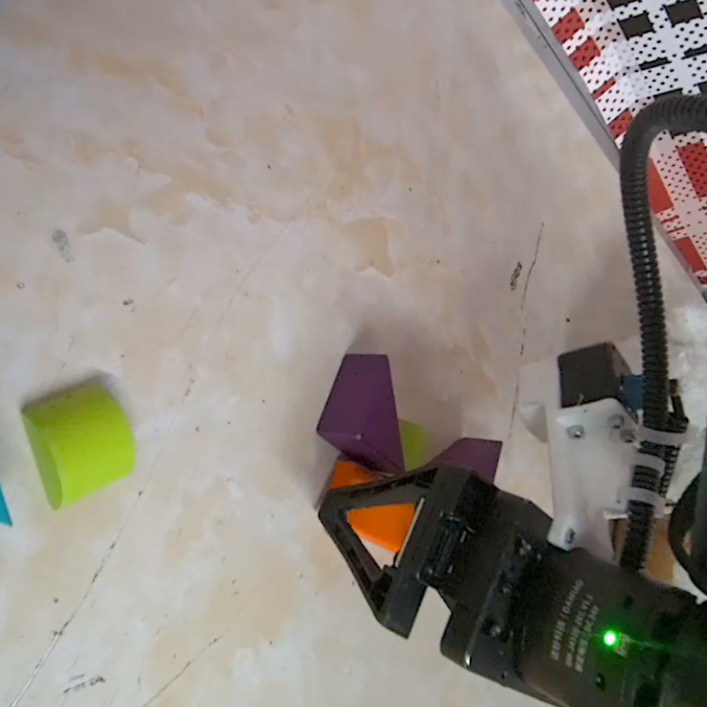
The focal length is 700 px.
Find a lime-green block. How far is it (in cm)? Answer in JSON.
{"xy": [83, 436], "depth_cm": 24.6}
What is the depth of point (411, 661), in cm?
40.2
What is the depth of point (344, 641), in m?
0.364
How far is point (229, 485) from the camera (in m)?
0.310
